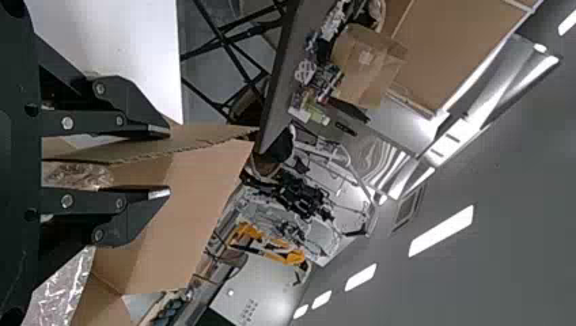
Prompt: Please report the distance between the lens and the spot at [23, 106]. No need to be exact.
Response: 8 centimetres from the camera.

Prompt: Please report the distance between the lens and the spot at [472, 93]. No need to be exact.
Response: 431 centimetres from the camera.

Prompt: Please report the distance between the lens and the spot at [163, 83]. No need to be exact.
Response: 48 centimetres from the camera.

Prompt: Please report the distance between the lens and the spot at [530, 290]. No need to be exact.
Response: 206 centimetres from the camera.

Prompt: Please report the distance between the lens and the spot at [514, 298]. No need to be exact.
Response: 213 centimetres from the camera.

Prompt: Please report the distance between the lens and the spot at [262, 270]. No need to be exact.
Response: 820 centimetres from the camera.

